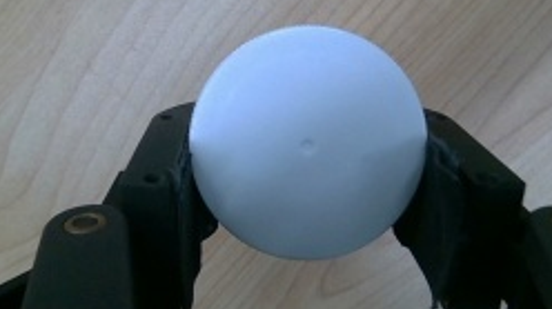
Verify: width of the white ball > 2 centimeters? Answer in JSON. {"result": true}
